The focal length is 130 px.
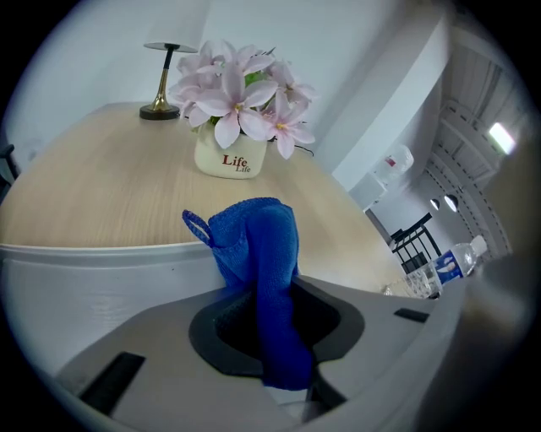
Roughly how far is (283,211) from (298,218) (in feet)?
0.393

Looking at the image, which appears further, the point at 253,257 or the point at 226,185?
the point at 226,185

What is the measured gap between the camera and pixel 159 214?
11.8cm

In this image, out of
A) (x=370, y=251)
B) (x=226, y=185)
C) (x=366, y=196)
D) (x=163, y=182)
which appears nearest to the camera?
(x=163, y=182)

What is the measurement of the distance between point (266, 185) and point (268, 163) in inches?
4.00

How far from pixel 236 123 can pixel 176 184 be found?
0.408ft

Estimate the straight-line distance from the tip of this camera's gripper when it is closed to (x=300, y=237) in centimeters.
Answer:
9.4

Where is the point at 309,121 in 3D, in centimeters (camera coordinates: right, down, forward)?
(25.2, -61.0, 71.3)

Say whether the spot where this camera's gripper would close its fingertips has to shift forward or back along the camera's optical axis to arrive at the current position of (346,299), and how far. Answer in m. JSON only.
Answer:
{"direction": "back", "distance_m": 0.055}

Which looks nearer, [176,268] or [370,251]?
[176,268]

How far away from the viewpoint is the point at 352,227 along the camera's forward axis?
0.298m

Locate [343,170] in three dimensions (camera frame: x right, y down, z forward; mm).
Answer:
(566, -348, 895)

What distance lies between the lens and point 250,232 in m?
0.103

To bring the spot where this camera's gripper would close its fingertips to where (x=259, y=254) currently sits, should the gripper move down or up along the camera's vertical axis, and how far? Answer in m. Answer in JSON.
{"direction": "up", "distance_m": 0.022}

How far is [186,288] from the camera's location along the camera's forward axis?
0.263ft

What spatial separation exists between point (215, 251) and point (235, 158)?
0.143 m

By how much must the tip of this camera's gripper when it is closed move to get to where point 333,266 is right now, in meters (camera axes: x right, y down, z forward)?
(0.092, 0.031, 0.076)

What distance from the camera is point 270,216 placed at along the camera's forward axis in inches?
4.11

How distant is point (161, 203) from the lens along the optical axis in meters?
0.127

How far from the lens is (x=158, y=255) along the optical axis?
7.7 cm

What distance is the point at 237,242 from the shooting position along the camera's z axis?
10.2 cm

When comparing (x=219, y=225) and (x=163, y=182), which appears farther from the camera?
(x=163, y=182)

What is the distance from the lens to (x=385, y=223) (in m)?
3.043

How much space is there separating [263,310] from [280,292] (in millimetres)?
18

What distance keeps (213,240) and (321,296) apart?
0.304 feet

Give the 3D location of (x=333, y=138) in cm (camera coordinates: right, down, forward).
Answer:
(45.6, -55.7, 80.5)

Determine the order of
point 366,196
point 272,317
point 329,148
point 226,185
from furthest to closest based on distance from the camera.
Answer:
1. point 366,196
2. point 329,148
3. point 226,185
4. point 272,317
